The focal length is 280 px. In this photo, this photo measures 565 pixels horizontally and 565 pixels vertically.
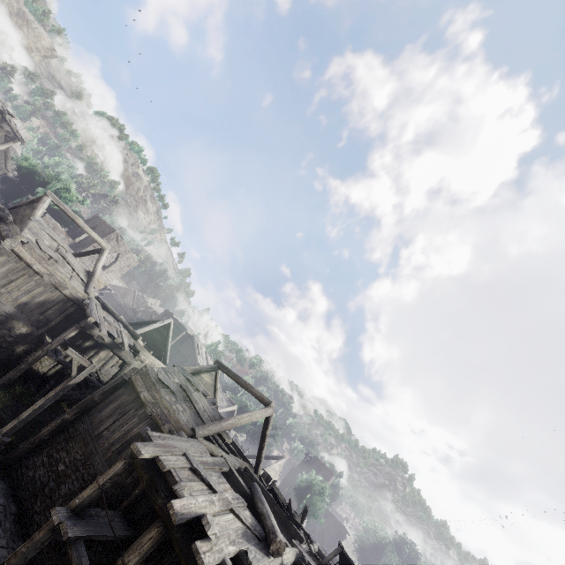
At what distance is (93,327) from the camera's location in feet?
55.5

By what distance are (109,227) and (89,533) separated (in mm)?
36064

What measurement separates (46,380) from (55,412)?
84.2 inches

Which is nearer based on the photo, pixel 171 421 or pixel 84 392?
pixel 171 421

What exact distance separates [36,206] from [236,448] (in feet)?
65.7

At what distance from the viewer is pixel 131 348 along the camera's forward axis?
18.7 meters

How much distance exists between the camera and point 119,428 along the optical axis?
1161 cm

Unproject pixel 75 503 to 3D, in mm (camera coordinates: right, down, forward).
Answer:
(-5831, 6229, 7957)

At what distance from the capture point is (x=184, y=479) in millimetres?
7926

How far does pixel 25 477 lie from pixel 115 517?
5.15 meters

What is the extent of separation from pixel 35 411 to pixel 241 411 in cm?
3757

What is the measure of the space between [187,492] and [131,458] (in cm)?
238

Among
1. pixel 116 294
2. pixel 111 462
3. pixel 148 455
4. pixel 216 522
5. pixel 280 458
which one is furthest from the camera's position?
pixel 116 294

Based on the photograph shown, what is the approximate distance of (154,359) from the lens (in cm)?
2330

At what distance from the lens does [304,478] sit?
39562mm

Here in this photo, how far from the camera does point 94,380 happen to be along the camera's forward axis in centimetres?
1797

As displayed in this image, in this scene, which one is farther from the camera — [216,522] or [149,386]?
[149,386]

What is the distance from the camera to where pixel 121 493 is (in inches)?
393

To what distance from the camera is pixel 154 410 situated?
11.8m

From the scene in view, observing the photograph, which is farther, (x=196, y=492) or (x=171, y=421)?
(x=171, y=421)

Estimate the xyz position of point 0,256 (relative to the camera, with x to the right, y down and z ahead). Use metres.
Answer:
(-14.73, -1.36, 14.75)

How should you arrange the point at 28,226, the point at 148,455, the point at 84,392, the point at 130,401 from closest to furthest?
1. the point at 148,455
2. the point at 130,401
3. the point at 28,226
4. the point at 84,392

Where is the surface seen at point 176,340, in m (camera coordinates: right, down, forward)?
(-16.23, 8.82, 43.09)
